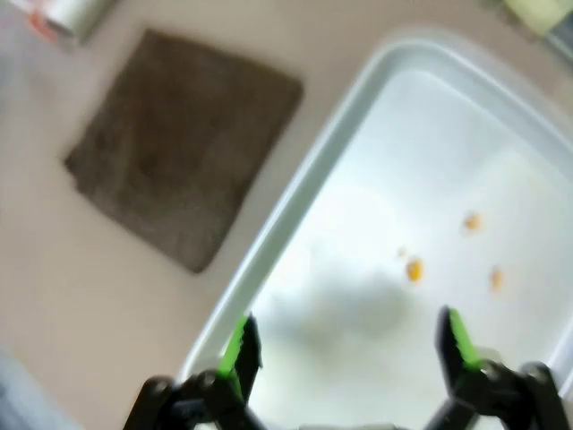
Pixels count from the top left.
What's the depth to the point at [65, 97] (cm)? 26.3 cm, roughly.
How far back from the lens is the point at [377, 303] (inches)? The depth is 8.7 in.
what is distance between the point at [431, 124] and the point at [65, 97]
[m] Best guess: 0.339 m.
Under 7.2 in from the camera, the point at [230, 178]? no
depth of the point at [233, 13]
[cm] I'd say 25.1 cm.
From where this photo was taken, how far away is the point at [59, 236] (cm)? Close to 25.4 cm.
